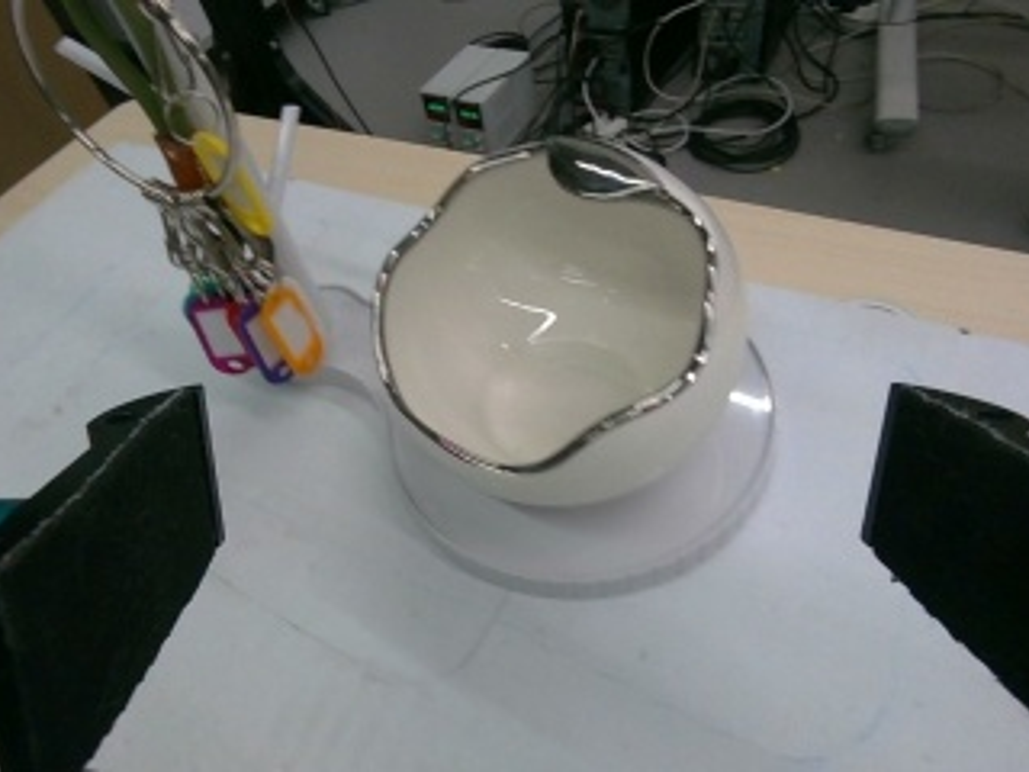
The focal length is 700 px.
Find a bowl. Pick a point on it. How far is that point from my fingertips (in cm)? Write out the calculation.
Where the fingertips would meet: at (521, 426), depth ~ 11.2 cm
Bowl: at (557, 300), depth ~ 30.2 cm
Forward = object depth - fingertip depth = 30.2 - 11.2 = 19.0 cm
Right of the fingertips ~ 3.1 cm
Down from the fingertips ~ -4.3 cm
Total distance = sqrt(forward**2 + right**2 + down**2) = sqrt(19.0**2 + 3.1**2 + (-4.3)**2) = 19.7 cm
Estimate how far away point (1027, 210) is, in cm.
118.4
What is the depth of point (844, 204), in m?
1.277
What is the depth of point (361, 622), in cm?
27.7
